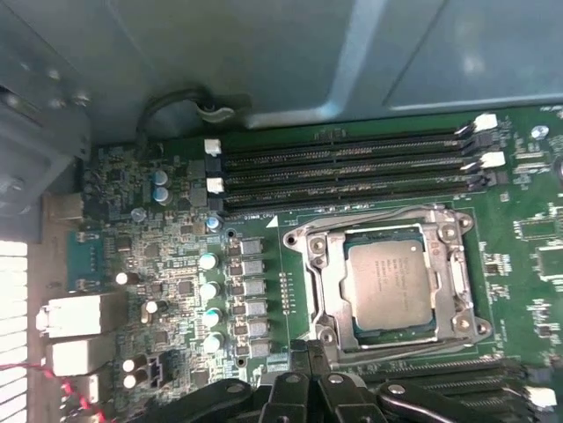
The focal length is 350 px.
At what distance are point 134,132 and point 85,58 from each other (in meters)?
0.064

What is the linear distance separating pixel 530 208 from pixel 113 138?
233 millimetres

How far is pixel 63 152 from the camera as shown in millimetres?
140

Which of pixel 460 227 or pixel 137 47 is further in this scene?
pixel 460 227

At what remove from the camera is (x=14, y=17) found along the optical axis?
10.3 cm

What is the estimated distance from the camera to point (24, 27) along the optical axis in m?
0.107

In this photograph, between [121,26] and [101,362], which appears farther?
[101,362]

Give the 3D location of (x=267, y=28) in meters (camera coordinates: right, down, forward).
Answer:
(-0.005, -0.067, 0.123)

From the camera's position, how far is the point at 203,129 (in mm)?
192

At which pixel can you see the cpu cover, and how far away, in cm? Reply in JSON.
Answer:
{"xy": [327, 280], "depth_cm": 17.8}

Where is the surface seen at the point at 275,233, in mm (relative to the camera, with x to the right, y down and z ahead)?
(-3, 9, 188)

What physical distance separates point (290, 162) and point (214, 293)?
0.080 m

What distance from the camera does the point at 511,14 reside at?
0.122 metres

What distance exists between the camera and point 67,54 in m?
0.121

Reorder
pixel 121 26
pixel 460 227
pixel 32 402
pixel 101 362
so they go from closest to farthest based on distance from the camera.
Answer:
1. pixel 121 26
2. pixel 32 402
3. pixel 101 362
4. pixel 460 227

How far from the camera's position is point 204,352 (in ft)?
0.588

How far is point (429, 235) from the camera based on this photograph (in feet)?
0.592

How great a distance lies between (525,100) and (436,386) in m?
0.162
